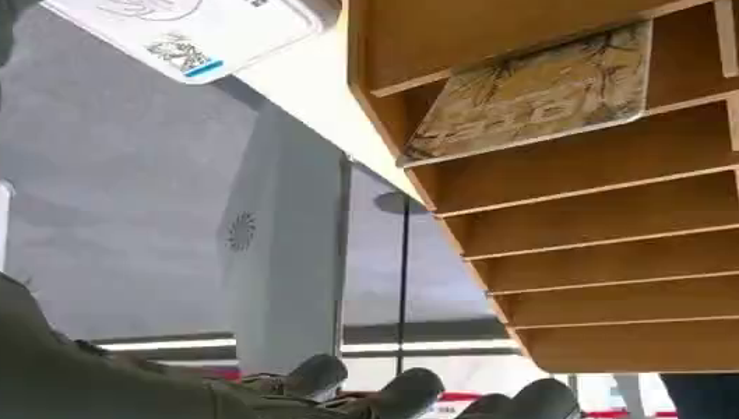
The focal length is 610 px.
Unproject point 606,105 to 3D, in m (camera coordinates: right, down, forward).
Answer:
(0.046, -0.020, 0.117)

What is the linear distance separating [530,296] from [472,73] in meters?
0.122

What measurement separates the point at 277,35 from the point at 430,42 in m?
0.072

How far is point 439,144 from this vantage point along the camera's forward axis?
0.136 meters

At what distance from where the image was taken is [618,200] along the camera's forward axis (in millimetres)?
203

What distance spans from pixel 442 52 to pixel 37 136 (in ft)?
7.614

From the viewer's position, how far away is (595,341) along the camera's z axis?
0.850ft

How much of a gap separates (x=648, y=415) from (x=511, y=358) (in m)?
1.963

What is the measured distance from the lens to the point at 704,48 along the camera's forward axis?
0.513ft

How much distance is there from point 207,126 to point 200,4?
1.893 metres

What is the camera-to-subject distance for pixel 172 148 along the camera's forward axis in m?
2.205

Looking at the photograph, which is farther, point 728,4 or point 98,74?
point 98,74

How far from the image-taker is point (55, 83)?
1817 mm

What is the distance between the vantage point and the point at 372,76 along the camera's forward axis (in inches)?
7.27

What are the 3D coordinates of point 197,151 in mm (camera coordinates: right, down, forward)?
(-617, -205, 2229)

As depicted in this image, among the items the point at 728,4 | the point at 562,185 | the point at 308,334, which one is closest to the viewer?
the point at 728,4

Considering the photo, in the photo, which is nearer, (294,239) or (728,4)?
(728,4)

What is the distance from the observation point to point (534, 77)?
0.147m

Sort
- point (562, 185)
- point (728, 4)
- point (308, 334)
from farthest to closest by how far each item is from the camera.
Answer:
point (308, 334)
point (562, 185)
point (728, 4)

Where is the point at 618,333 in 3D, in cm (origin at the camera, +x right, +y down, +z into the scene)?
(10.8, 5.4, 25.4)

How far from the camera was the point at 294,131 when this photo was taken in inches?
56.20

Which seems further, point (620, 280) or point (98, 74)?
point (98, 74)

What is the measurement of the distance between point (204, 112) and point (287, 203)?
70.3 cm
